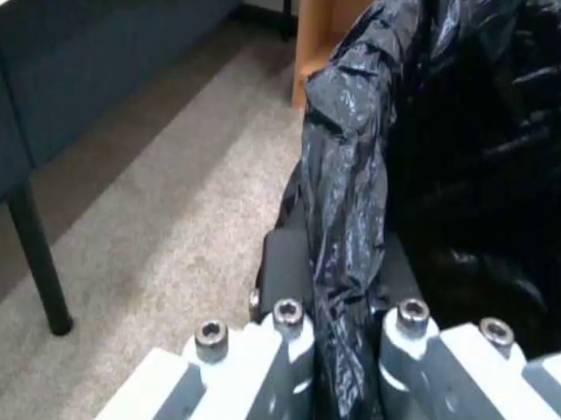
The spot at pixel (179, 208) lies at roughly 0.680 metres from the camera.
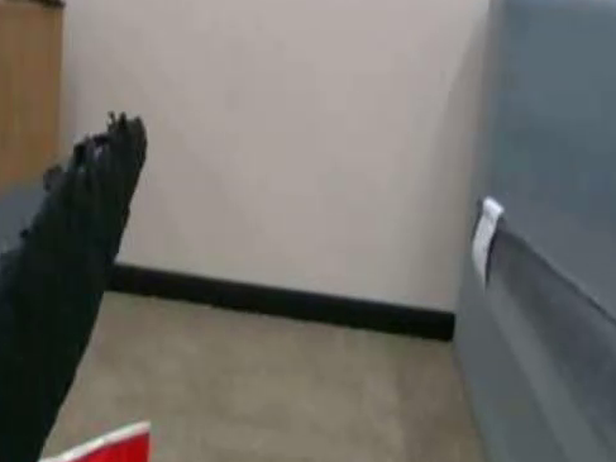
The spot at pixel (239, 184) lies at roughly 1.297 metres from the camera.
